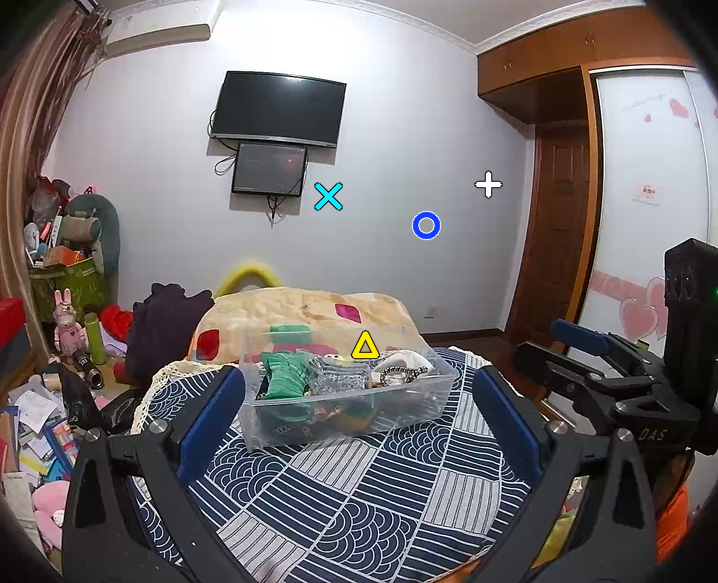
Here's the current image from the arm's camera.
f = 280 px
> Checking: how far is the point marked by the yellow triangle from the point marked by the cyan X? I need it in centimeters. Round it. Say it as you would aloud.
one hundred thirty centimetres
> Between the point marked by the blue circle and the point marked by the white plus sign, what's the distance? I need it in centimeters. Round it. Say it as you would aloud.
sixty-nine centimetres
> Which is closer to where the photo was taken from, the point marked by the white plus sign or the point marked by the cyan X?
the point marked by the cyan X
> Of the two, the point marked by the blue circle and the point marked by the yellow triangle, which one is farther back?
the point marked by the blue circle
